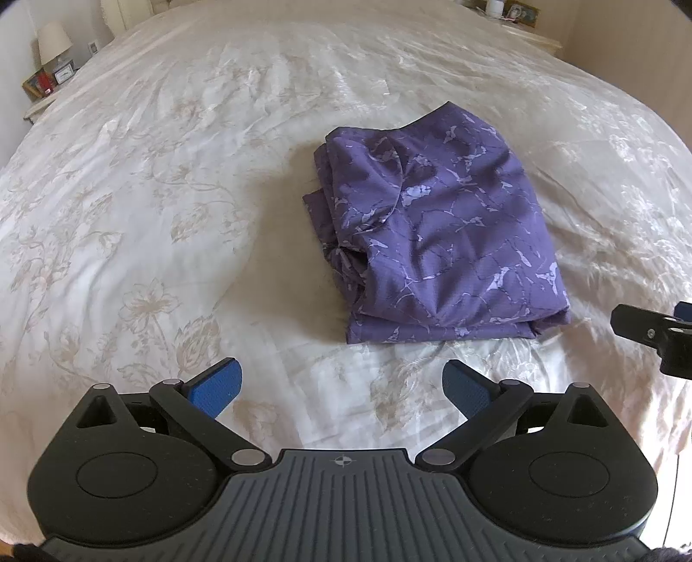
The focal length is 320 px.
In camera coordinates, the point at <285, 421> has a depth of 23.2 centimetres.
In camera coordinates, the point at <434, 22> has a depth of 66.7 centimetres.
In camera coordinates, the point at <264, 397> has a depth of 24.1 centimetres.
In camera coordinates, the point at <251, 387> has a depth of 24.5 centimetres.
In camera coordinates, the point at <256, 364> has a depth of 25.6 centimetres.
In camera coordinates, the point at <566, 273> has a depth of 27.8 centimetres.
